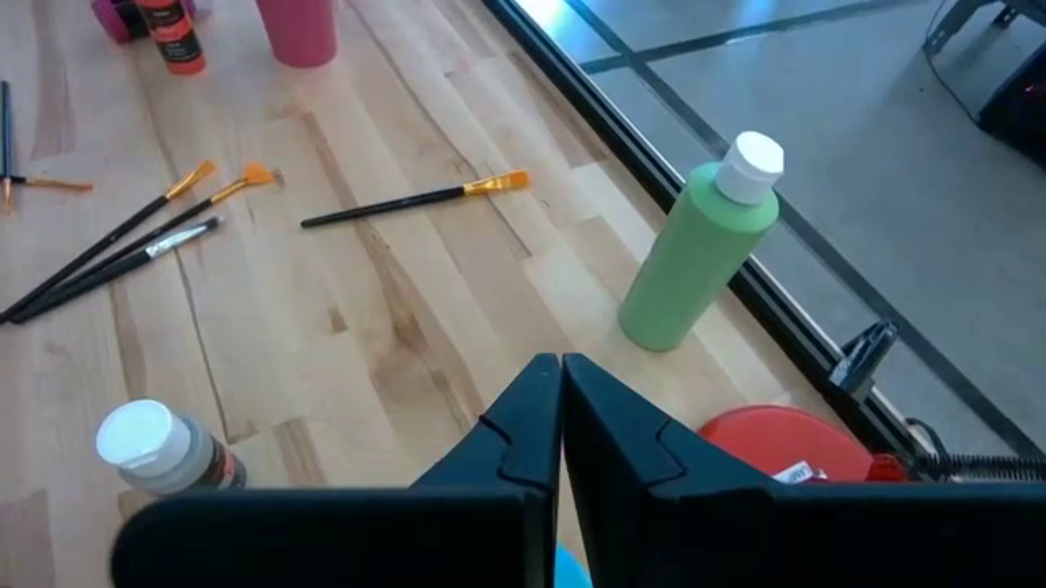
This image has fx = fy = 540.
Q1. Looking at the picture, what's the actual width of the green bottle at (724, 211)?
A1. 4.8 centimetres.

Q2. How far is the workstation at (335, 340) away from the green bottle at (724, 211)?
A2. 25.0 centimetres.

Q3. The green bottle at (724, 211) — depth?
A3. 26.7 centimetres.

